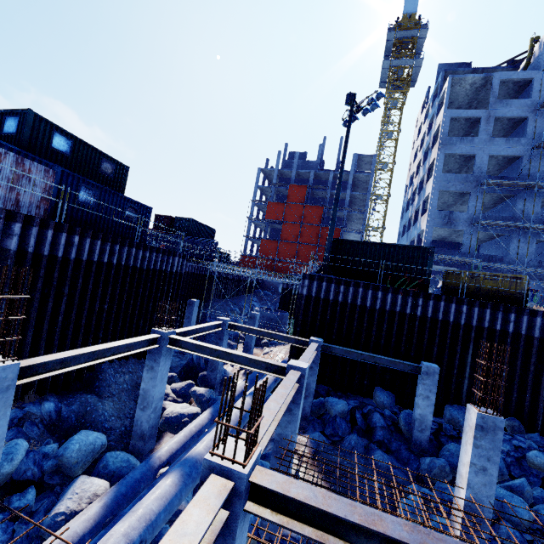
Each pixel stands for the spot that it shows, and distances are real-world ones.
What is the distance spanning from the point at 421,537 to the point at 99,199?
1679cm

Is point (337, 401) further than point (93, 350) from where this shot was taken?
Yes

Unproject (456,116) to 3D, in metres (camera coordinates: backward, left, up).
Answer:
(-28.86, -19.62, 16.46)

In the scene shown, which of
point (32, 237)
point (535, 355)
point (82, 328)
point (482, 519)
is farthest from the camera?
point (535, 355)

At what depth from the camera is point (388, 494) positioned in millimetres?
9516

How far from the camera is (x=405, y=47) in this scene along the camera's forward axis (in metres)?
43.7

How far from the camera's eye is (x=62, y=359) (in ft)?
20.9

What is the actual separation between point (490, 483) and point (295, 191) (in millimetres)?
53713

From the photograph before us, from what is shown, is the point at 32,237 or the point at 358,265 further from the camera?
the point at 358,265

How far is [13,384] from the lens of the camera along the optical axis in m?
5.23

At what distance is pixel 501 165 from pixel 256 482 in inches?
1566

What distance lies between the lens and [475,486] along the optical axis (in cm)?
679

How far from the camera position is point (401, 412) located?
41.3ft

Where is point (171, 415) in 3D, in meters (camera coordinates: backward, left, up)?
(-11.19, 4.14, -5.89)

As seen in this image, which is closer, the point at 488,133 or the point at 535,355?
the point at 535,355

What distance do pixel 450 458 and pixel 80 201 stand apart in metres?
19.8

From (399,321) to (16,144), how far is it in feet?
68.0

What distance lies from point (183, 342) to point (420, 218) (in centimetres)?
3185

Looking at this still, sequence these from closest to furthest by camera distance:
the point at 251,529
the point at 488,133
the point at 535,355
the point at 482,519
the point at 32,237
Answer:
the point at 482,519 → the point at 251,529 → the point at 32,237 → the point at 535,355 → the point at 488,133

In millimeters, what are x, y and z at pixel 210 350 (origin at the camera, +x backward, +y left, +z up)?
(-9305, 2108, -2690)

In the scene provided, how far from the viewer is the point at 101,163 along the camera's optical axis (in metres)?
16.6

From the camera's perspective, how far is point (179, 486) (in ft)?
20.1

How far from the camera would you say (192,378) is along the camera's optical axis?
16297 mm
